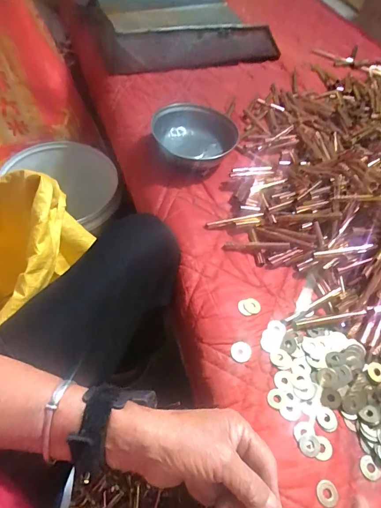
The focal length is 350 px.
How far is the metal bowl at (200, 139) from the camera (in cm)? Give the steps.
Opposite edges: (151, 133), (238, 133)
Physical size ≈ 14.8 cm
Size in pixels = 238 - 151 = 87 px
Depth = focal length × physical size / size in pixels = 350 × 14.8 / 87 = 59.5 cm
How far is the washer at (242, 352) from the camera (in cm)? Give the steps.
Opposite edges: (240, 341), (240, 363)
Physical size ≈ 2.6 cm
Size in pixels = 363 - 341 = 22 px
Depth = focal length × physical size / size in pixels = 350 × 2.6 / 22 = 41.4 cm
